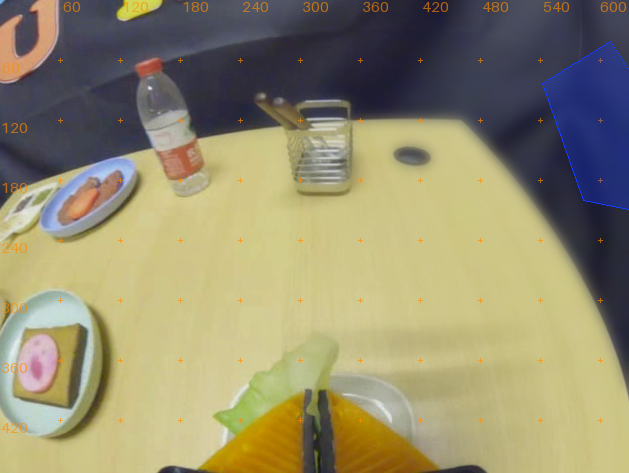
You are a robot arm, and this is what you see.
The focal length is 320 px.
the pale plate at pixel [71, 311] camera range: 27.3 cm
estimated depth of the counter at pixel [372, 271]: 30.5 cm
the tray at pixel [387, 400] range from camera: 19.7 cm
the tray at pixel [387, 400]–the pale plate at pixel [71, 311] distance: 34.2 cm
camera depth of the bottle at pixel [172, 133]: 36.0 cm
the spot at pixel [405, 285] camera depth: 28.9 cm
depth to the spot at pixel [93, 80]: 54.0 cm
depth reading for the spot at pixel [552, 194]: 66.5 cm
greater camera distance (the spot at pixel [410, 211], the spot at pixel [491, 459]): The spot at pixel [410, 211]
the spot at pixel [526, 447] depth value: 14.4 cm
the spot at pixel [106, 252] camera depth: 36.4 cm
